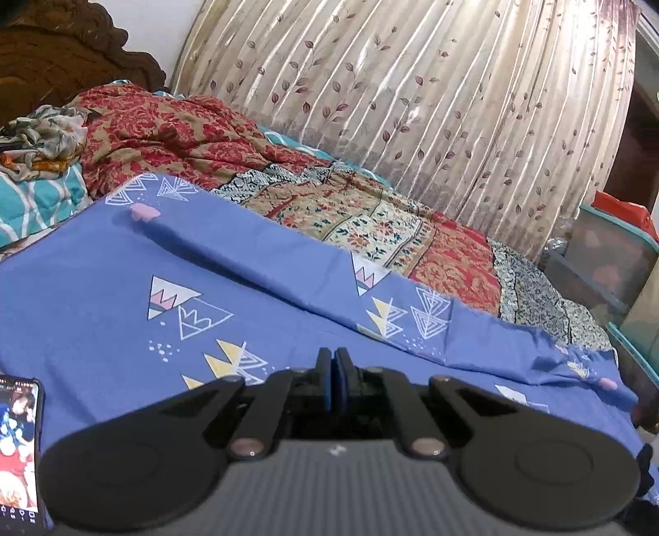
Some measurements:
Which of these is closer to the viewer: the leaf-print curtain @ x=412, y=103 or pixel x=309, y=312? Pixel x=309, y=312
Which of these is closer to the viewer: the red patterned quilt @ x=185, y=135 or the blue sheet @ x=102, y=309? The blue sheet
Which of these is closer to the viewer: pixel x=364, y=513 or pixel x=125, y=301? Pixel x=364, y=513
Which of these is closer to the viewer: pixel x=122, y=148 or pixel x=491, y=145? Pixel x=122, y=148
Which of these is closer to the viewer: pixel x=387, y=139 or pixel x=552, y=364? Pixel x=552, y=364
